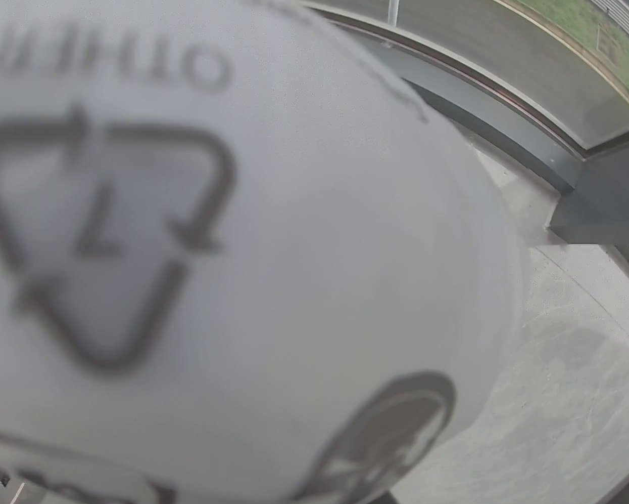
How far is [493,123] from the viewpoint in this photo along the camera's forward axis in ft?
1.29

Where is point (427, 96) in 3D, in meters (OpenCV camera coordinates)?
(0.214, -0.285, 0.431)

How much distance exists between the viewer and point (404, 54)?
41.0 cm

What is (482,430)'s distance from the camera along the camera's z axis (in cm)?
45.2

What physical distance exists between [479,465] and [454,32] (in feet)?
2.84

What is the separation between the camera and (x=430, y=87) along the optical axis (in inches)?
16.07

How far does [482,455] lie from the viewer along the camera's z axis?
45.0 cm

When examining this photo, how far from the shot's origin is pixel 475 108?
0.40 metres

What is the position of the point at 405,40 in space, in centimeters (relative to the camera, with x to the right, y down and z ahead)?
(17.9, -39.1, 40.2)

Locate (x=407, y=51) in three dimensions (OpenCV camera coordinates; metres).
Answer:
(0.181, -0.369, 0.408)

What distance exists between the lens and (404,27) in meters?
0.38

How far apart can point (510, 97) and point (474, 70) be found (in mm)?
83

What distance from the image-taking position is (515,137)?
387 millimetres

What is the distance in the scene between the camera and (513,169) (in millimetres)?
430
